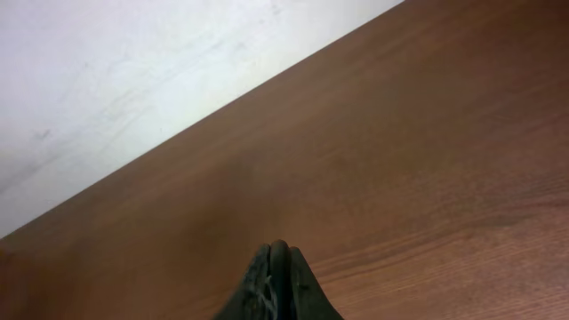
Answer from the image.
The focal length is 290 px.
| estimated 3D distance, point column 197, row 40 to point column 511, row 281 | 21.7 in |
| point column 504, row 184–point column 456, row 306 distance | 5.8 in |
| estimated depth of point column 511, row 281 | 11.2 in |
